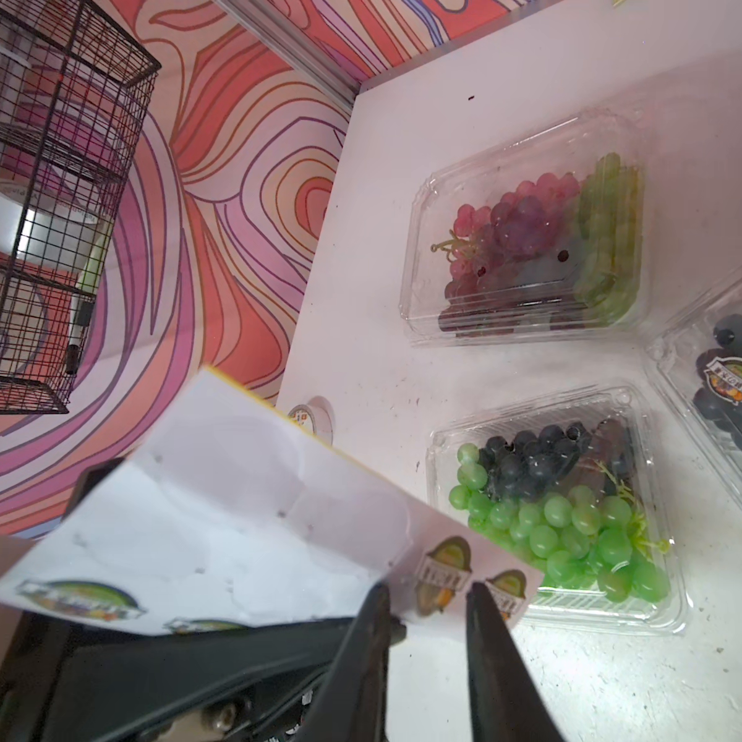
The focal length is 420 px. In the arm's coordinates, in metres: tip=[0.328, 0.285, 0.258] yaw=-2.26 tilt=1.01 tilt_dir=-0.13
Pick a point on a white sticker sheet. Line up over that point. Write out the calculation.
White sticker sheet: pixel (242, 527)
Going straight down, the gripper lands at: (451, 603)
Gap right in the picture ≈ -0.013 m
Gap up in the picture ≈ 0.015 m
Picture right, in the arm's axes = (cos(yaw), sin(yaw)) = (cos(-2.26), sin(-2.26)) = (-0.636, -0.772)
Picture up, in the arm's axes = (-sin(yaw), cos(yaw)) = (0.772, -0.636)
Move = gap right * picture right + gap up * picture up = -0.013 * (-0.636, -0.772) + 0.015 * (0.772, -0.636) = (0.020, 0.000) m
Target = tip + move = (0.328, 0.285) + (0.020, 0.000) = (0.348, 0.285) m
Distance to move = sqrt(0.020^2 + 0.000^2) = 0.02000 m
Lined up before the move (within 0.02 m)? 0.02000 >= 0.02, so no
